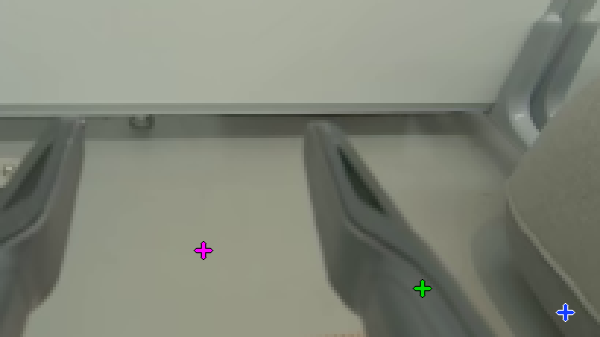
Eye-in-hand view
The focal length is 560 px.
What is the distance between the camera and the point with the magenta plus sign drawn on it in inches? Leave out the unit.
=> 26.7
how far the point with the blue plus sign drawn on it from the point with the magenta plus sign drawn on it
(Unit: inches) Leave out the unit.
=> 15.4
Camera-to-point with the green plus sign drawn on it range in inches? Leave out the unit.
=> 3.2
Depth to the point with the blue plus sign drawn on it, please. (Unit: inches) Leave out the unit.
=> 25.6
